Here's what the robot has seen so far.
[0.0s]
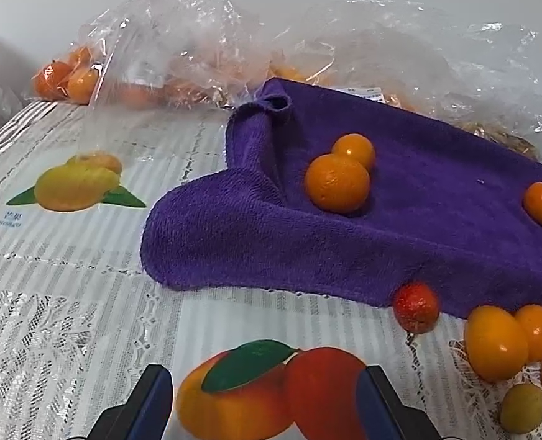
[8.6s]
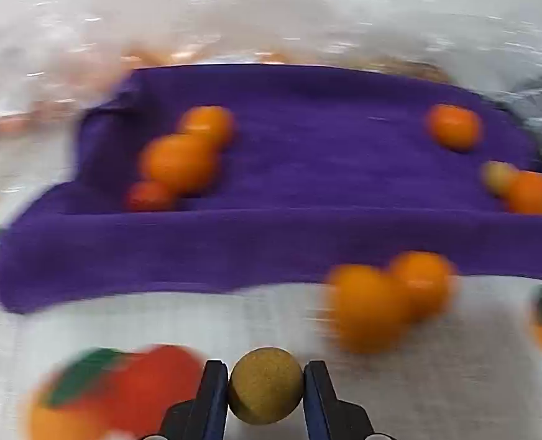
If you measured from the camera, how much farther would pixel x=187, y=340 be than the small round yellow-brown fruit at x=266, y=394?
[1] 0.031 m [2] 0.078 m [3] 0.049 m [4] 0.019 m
[3] 0.049 m

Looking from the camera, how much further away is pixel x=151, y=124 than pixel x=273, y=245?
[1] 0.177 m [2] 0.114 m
[2] 0.114 m

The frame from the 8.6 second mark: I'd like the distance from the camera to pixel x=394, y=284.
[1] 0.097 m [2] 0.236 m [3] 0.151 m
[3] 0.151 m

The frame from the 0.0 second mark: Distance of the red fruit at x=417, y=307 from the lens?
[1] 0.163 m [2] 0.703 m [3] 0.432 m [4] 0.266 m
[1] 0.163 m

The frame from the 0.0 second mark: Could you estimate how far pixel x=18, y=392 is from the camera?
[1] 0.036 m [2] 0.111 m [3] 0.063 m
[2] 0.111 m

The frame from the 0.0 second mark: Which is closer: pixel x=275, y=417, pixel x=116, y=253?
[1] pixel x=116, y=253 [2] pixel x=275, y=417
[2] pixel x=275, y=417

